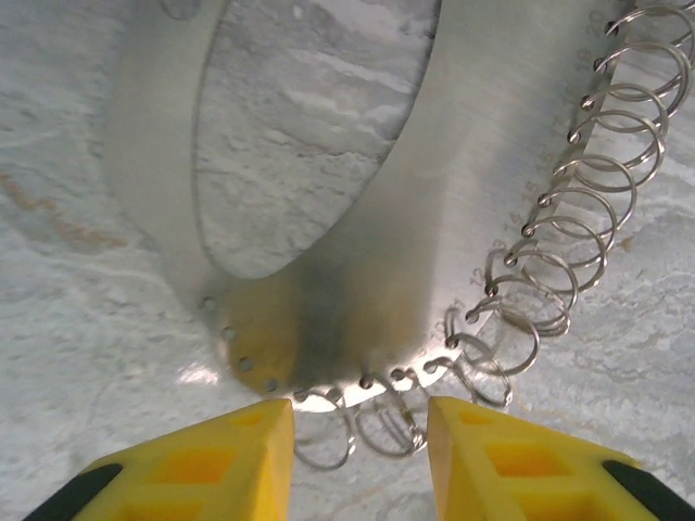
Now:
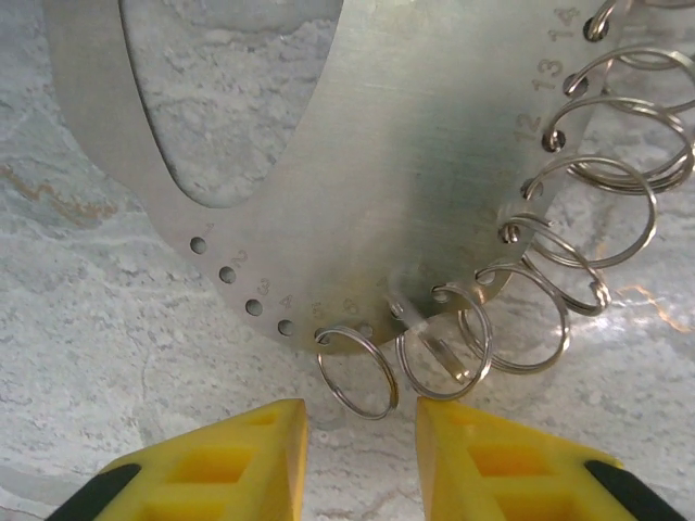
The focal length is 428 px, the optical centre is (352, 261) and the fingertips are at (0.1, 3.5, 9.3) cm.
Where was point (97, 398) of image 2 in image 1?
[27, 419]
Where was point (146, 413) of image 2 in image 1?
[84, 438]
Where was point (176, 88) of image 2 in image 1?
[224, 161]
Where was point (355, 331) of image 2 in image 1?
[328, 394]
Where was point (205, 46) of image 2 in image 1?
[262, 139]
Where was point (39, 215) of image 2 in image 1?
[29, 227]
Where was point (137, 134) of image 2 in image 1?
[176, 188]
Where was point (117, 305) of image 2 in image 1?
[91, 331]
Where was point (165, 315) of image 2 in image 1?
[143, 348]
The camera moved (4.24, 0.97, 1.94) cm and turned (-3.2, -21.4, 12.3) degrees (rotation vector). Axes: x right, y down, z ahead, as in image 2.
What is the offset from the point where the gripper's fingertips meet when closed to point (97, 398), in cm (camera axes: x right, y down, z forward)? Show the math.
Match in image 1: (27, 419)
Lens distortion: small
Without the rotation = (27, 419) rotated by (3.2, 21.4, -12.3) degrees = (263, 408)
Disparity in x = 263 - 97 = 166 px
Pixels from centre = 263 - 352 = -89 px
Depth = (focal length * move right - pixels from centre * move ahead) / disparity = (428 * 4.24 - (-89) * 1.94) / 166 = (1814.72 - (-172.66)) / 166 = 1987.38 / 166 = 12.0 cm
Right of the camera = (x - centre x) * depth / focal length = (97 - 352) * 12.0 / 428 = -7.1 cm
Down from the camera = (y - centre y) * depth / focal length = (398 - 261) * 12.0 / 428 = 3.8 cm
Offset = (right, down, depth) - fingertips = (-7.1, 3.8, 12.0) - (0.1, 3.5, 9.3) = (-7.2, 0.3, 2.7) cm
If I closed now, would that point be between the fingertips? no
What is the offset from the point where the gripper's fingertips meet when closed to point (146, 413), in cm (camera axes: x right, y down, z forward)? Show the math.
Match in image 1: (84, 438)
Lens distortion: small
Without the rotation = (84, 438) rotated by (3.2, 21.4, -12.3) degrees = (307, 420)
Disparity in x = 307 - 146 = 161 px
Pixels from centre = 307 - 352 = -45 px
Depth = (focal length * move right - pixels from centre * move ahead) / disparity = (428 * 4.24 - (-45) * 1.94) / 161 = (1814.72 - (-87.3)) / 161 = 1902.02 / 161 = 11.8 cm
Right of the camera = (x - centre x) * depth / focal length = (146 - 352) * 11.8 / 428 = -5.7 cm
Down from the camera = (y - centre y) * depth / focal length = (413 - 261) * 11.8 / 428 = 4.2 cm
Offset = (right, down, depth) - fingertips = (-5.7, 4.2, 11.8) - (0.1, 3.5, 9.3) = (-5.8, 0.7, 2.5) cm
If I closed now, would that point be between the fingertips? no
